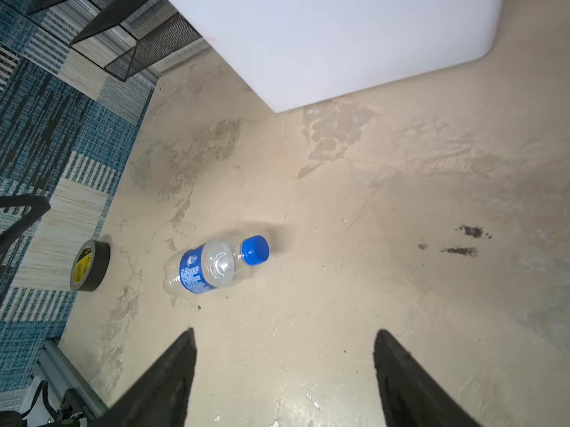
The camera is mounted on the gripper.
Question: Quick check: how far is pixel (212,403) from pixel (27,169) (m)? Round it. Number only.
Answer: 0.64

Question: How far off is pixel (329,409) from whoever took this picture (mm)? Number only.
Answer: 219

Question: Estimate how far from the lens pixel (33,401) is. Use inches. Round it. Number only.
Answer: 16

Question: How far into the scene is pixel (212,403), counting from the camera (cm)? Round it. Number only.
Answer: 29

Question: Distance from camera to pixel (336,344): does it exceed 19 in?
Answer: No

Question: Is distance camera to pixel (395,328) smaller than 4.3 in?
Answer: No

